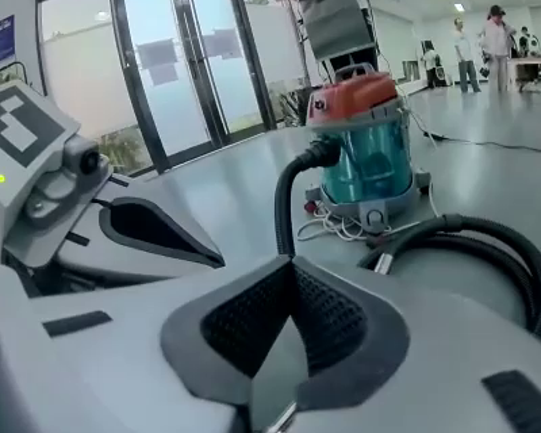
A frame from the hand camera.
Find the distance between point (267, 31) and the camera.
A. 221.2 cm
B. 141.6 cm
A
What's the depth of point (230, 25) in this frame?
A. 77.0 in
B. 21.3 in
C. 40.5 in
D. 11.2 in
A
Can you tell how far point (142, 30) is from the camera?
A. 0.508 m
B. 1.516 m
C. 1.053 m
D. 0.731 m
B
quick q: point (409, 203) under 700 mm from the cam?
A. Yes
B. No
A
